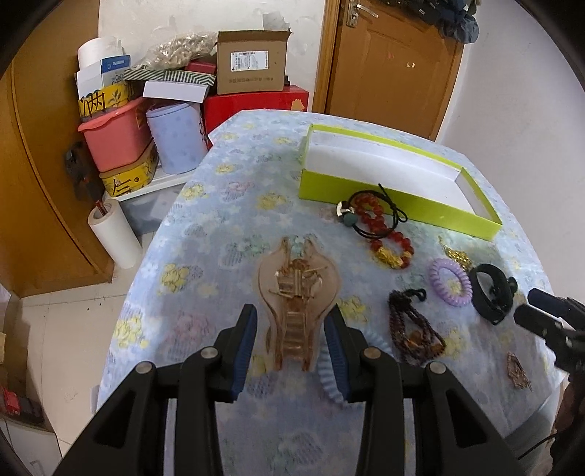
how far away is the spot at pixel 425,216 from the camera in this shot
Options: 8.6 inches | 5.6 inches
8.6 inches
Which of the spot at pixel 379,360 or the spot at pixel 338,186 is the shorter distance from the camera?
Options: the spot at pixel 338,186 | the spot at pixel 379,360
the spot at pixel 379,360
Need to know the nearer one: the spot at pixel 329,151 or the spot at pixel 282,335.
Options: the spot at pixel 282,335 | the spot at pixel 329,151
the spot at pixel 282,335
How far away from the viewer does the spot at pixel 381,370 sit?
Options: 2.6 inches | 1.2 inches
2.6 inches
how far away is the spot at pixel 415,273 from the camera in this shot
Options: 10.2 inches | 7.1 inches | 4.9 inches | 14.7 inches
7.1 inches
